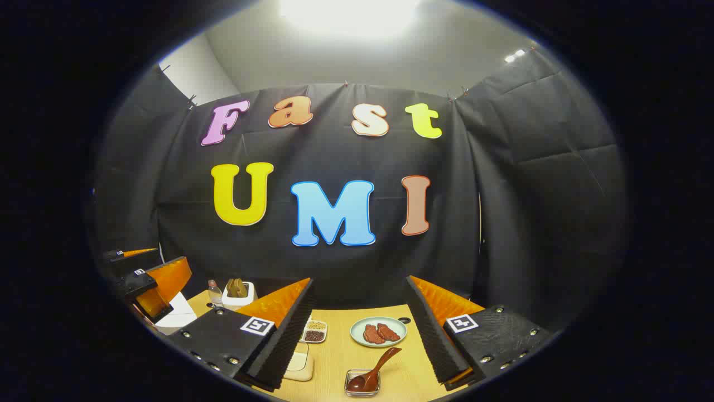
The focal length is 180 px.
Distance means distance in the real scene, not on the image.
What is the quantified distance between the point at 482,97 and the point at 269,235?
142.2cm

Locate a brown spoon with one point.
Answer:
[379,363]

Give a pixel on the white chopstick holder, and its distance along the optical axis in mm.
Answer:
(239, 293), 456 mm

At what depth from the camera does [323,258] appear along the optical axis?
0.735 metres

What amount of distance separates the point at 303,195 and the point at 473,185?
834 mm

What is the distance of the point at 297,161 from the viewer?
75.9cm

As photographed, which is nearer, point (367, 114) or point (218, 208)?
point (218, 208)

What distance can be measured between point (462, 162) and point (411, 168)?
310mm

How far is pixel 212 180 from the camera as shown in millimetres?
659

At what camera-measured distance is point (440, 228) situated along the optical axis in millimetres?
818

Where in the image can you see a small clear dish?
[362,384]

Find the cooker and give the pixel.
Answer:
(175, 315)

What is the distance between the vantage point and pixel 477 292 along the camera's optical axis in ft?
2.214

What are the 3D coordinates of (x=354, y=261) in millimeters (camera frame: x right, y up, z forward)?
(-16, -285, 751)

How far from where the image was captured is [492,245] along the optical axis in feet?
2.080

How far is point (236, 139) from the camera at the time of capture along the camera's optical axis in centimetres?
70.8

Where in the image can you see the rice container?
[298, 363]

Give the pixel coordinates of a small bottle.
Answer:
(214,290)

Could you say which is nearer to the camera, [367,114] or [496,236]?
[496,236]

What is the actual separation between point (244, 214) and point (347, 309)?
2.302ft

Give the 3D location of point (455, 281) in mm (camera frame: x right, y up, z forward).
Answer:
(504, -454, 746)

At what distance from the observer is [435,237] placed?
0.817m
